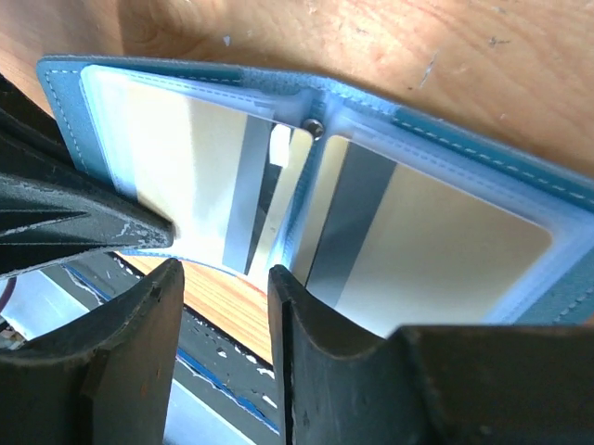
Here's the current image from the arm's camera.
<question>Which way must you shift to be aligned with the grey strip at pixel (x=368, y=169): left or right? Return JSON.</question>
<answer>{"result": "right"}</answer>
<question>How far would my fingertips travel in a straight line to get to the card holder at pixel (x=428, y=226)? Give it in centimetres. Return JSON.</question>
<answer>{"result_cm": 7.3}</answer>
